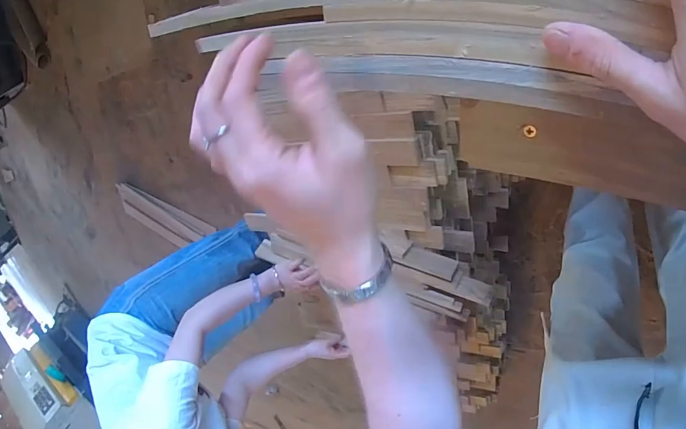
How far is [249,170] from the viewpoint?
0.220 meters

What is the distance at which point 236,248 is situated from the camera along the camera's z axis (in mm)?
1128

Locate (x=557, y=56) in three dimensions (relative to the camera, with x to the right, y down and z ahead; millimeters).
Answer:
(97, -79, 172)

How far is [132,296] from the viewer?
929mm

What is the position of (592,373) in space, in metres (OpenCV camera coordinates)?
(0.312, 0.199, 0.437)

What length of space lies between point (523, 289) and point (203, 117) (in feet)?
4.060

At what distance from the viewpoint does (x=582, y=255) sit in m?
0.631

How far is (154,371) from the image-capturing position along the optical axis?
2.449 ft

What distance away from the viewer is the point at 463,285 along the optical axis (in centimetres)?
73.5

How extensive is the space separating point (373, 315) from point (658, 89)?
215 millimetres

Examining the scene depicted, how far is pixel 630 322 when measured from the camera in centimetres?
50.6

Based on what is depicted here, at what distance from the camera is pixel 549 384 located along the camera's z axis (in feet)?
1.576

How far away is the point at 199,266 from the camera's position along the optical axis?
106.0cm

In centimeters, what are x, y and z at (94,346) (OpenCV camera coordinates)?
(-60.8, 27.9, 83.6)
